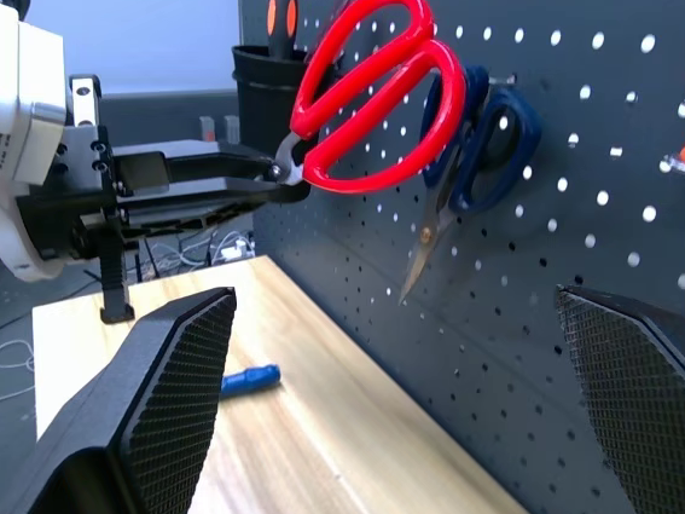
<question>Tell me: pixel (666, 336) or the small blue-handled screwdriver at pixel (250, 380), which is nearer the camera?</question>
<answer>Pixel (666, 336)</answer>
